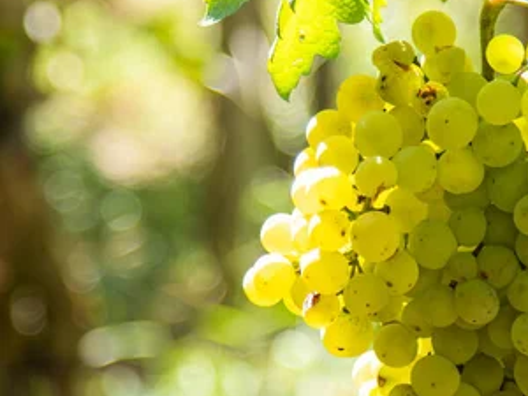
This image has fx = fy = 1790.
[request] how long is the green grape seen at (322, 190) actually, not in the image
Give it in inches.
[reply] 0.7 inches.
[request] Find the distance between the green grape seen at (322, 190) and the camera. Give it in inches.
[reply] 21.4 inches.
